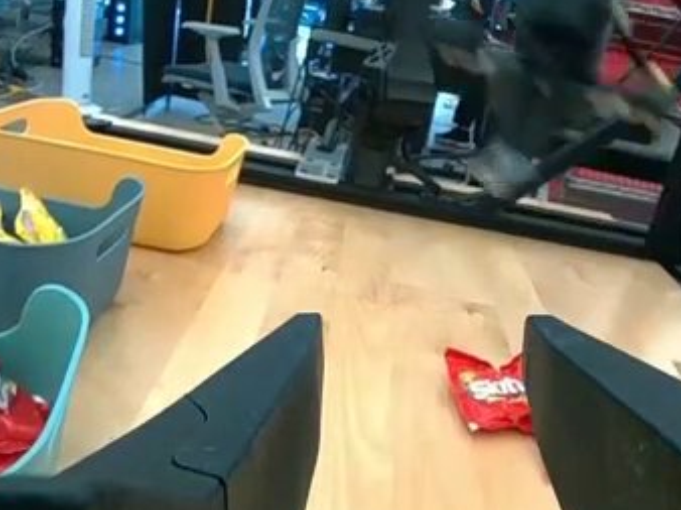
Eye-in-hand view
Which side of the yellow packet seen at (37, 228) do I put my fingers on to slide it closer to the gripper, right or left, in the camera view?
left
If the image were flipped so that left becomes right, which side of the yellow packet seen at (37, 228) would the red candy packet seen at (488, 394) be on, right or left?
left
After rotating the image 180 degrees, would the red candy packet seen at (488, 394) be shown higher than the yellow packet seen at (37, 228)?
yes
